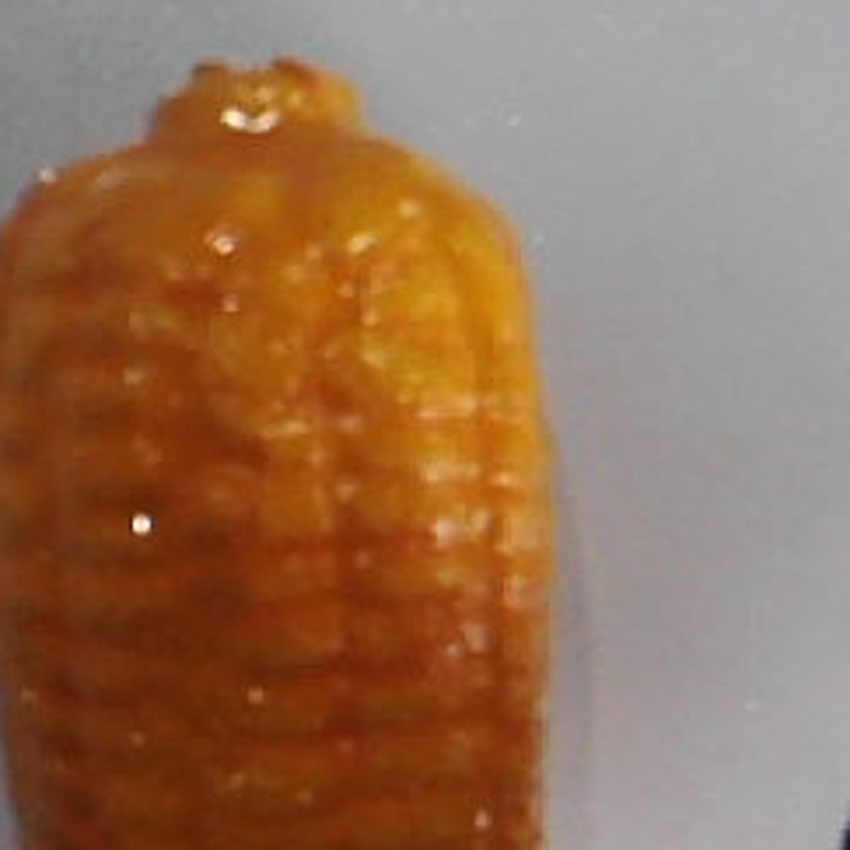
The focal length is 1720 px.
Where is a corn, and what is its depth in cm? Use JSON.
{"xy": [260, 466], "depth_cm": 10.8}
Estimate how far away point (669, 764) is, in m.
0.16
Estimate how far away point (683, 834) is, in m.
0.16
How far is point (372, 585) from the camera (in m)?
0.11
